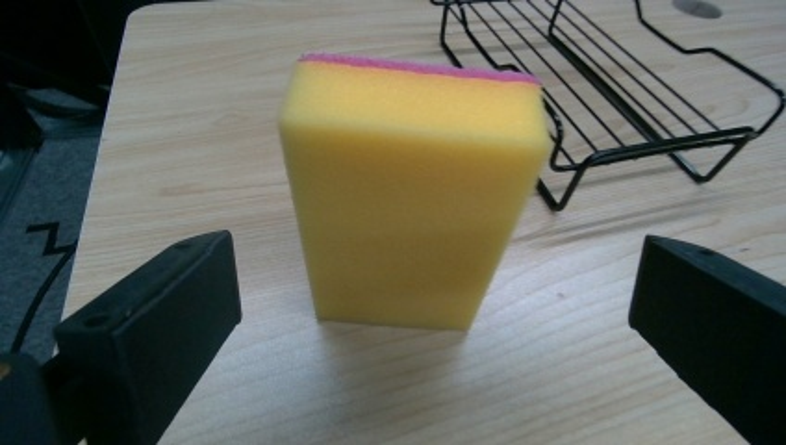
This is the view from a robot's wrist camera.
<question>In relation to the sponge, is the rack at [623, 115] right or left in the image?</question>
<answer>right</answer>
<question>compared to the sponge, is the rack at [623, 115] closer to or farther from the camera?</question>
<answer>farther</answer>
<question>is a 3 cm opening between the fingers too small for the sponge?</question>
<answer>yep</answer>
